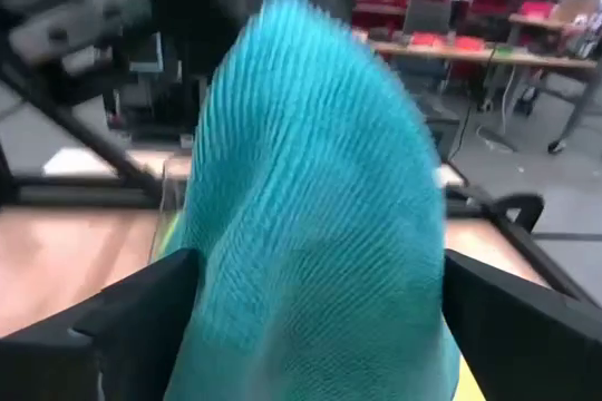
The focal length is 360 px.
I want to point straight at the turquoise towel seen at column 311, row 218. In my camera view, up or down?
=> Shift up, then it points at the turquoise towel seen at column 311, row 218.
distance left right from fingers to the turquoise towel seen at column 311, row 218 (millimeters)? Roughly is fine.
=> 4 mm left.
